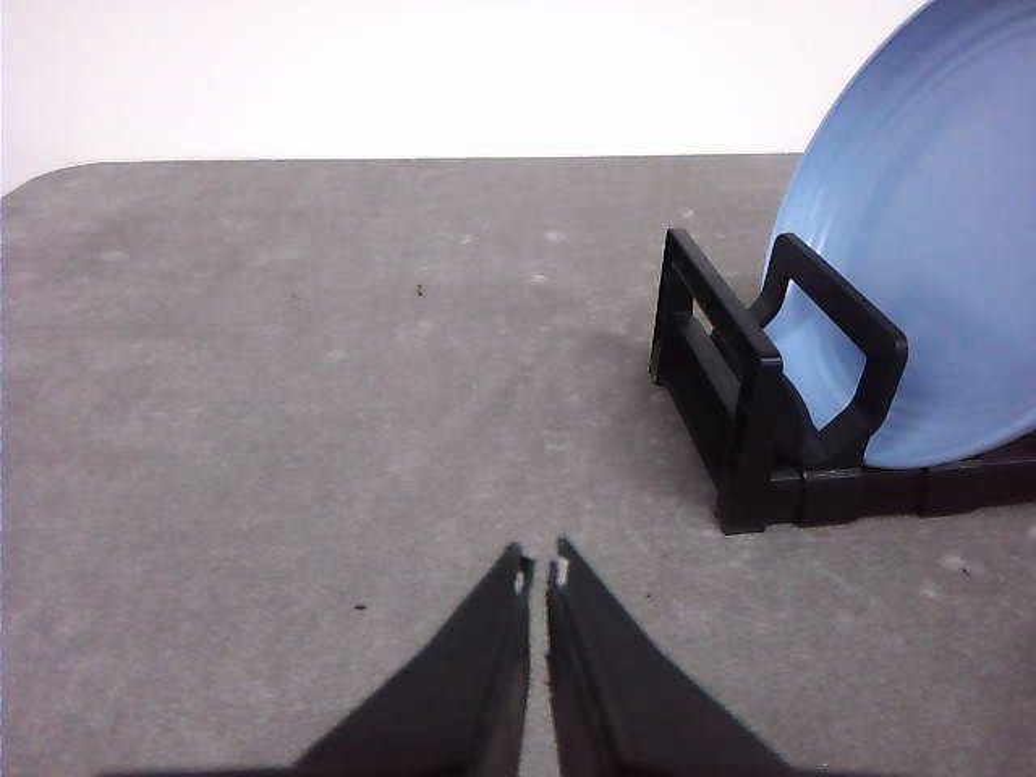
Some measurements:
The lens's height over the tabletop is 21 centimetres.
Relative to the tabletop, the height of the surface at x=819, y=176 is 9 centimetres.
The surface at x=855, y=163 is 10 centimetres above the tabletop.
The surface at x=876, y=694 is 0 centimetres above the tabletop.
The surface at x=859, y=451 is 3 centimetres above the tabletop.
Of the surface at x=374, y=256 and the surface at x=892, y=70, the surface at x=374, y=256 is lower.
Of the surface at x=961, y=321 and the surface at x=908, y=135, the surface at x=961, y=321 is lower.
